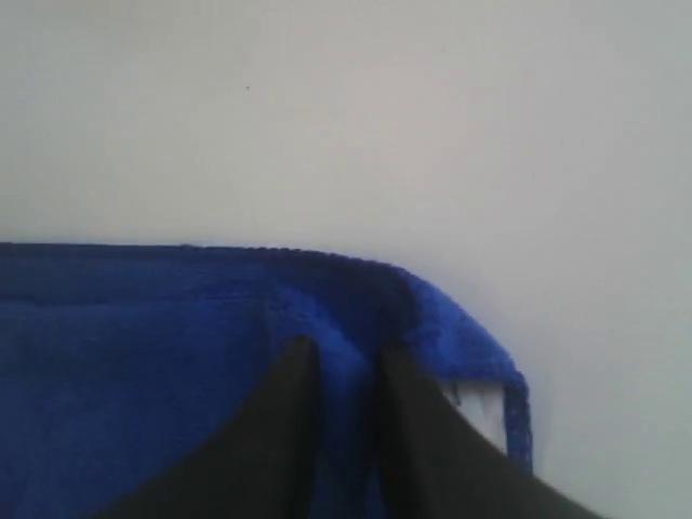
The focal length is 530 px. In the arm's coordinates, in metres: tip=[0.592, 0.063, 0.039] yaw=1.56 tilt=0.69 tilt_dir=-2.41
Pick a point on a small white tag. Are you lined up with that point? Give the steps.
Small white tag: pixel (481, 411)
Spot straight below the gripper: (402, 364)
Gap right in the picture ≈ 0.024 m
Gap up in the picture ≈ -0.009 m
Picture right, in the arm's axes = (cos(yaw), sin(yaw)) = (cos(1.56), sin(1.56)) = (0.011, 1.000)
Picture up, in the arm's axes = (-sin(yaw), cos(yaw)) = (-1.000, 0.011)
Move = gap right × picture right + gap up × picture up = 0.024 × (0.011, 1.000) + (-0.009) × (-1.000, 0.011) = (0.009, 0.024) m
New position = tip + move = (0.592, 0.063) + (0.009, 0.024) = (0.601, 0.087) m
Distance to move = √(0.009² + 0.024²) = 0.026 m
Lined up (within 0.02 m)? 0.026 ≥ 0.02, so no
